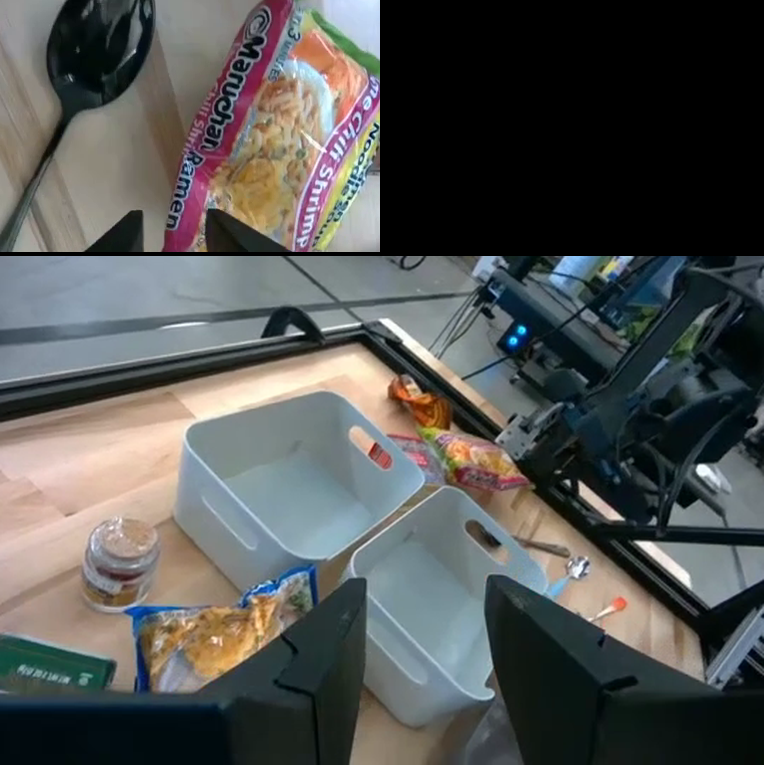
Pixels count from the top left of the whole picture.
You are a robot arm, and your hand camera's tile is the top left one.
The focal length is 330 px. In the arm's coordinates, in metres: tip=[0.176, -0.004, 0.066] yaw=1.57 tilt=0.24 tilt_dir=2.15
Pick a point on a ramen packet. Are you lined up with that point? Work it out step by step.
Ramen packet: at (282, 155)
Where the gripper would land: (140, 172)
Offset right in the image ≈ 0.054 m
Offset up in the image ≈ 0.018 m
Image right, in the arm's axes = (cos(yaw), sin(yaw)) = (cos(1.57), sin(1.57)) = (0.001, 1.000)
Image up, in the arm's axes = (-sin(yaw), cos(yaw)) = (-1.000, 0.001)
Move = offset right × image right + offset up × image up = 0.054 × (0.001, 1.000) + 0.018 × (-1.000, 0.001) = (-0.018, 0.054) m
Target = tip + move = (0.176, -0.004) + (-0.018, 0.054) = (0.158, 0.050) m
Distance to move = √((-0.018)² + 0.054²) = 0.057 m
Lined up (within 0.02 m)? 0.057 ≥ 0.02, so no
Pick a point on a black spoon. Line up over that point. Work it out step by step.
Black spoon: at (97, 40)
Where the gripper would land: (140, 172)
Offset right in the image ≈ -0.023 m
Offset up in the image ≈ 0.069 m
Image right, in the arm's axes = (cos(yaw), sin(yaw)) = (cos(1.57), sin(1.57)) = (0.001, 1.000)
Image up, in the arm's axes = (-sin(yaw), cos(yaw)) = (-1.000, 0.001)
Move = offset right × image right + offset up × image up = -0.023 × (0.001, 1.000) + 0.069 × (-1.000, 0.001) = (-0.069, -0.023) m
Target = tip + move = (0.176, -0.004) + (-0.069, -0.023) = (0.107, -0.027) m
Distance to move = √((-0.069)² + (-0.023)²) = 0.073 m
Lined up before the move (within 0.02 m)? 0.073 ≥ 0.02, so no
